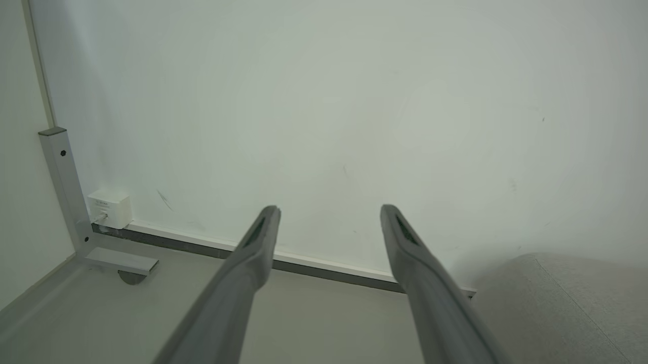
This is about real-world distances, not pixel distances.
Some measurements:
the spot at (224, 69) distance from the spot at (278, 20) = 5.8 inches.
the spot at (224, 69) camera distance = 20.2 inches.
the spot at (310, 134) distance from lens = 22.3 inches.
viewer distance to the spot at (76, 162) = 24.5 inches.
the spot at (278, 20) depth from viewpoint = 18.5 inches.
range to the spot at (401, 42) = 18.8 inches.
more distant of the spot at (213, 58) / the spot at (345, 318) = The spot at (345, 318).
Euclidean distance the spot at (76, 162) to the spot at (213, 58) = 19.1 inches.
